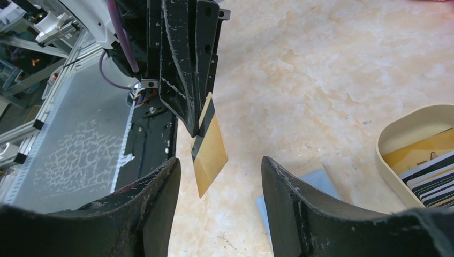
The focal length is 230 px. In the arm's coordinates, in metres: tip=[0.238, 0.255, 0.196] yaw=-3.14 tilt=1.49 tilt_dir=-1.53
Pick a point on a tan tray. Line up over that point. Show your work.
Tan tray: at (429, 120)
Going straight down, the gripper lands at: (221, 162)
Error right in the image ≈ 0.188 m
Error up in the image ≈ 0.089 m
Image right, in the arm's axes = (cos(yaw), sin(yaw)) = (cos(-3.14), sin(-3.14)) = (-1.000, -0.002)
Image up, in the arm's axes = (-sin(yaw), cos(yaw)) = (0.002, -1.000)
Move = error right × image right + error up × image up = 0.188 × (-1.000, -0.002) + 0.089 × (0.002, -1.000) = (-0.188, -0.089) m
Target = tip + move = (0.238, 0.255) + (-0.188, -0.089) = (0.050, 0.166) m
Length of the move = √((-0.188)² + (-0.089)²) = 0.208 m
Lined up to begin with (within 0.02 m)? 0.208 ≥ 0.02, so no
